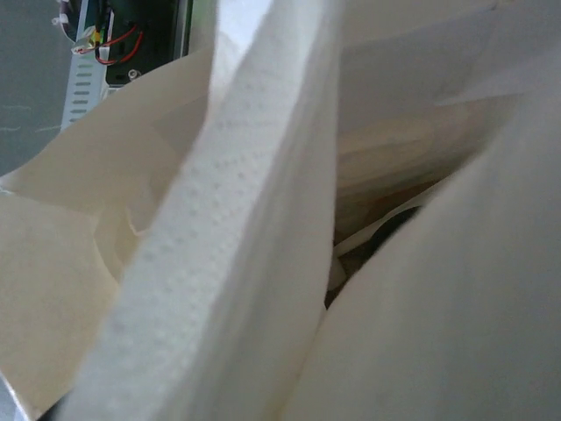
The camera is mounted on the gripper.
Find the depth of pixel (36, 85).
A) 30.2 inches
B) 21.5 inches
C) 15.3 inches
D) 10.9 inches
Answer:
C
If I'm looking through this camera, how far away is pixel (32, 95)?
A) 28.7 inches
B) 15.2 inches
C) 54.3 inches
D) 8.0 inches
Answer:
B
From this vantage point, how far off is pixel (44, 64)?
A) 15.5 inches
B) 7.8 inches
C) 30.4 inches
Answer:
A
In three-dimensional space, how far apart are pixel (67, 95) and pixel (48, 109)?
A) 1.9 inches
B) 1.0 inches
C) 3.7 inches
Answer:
B
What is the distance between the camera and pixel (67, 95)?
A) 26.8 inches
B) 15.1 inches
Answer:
B
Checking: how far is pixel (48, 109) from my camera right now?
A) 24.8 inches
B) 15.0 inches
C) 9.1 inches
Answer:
B
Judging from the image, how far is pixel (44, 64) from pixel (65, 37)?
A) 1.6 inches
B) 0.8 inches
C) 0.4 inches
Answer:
A
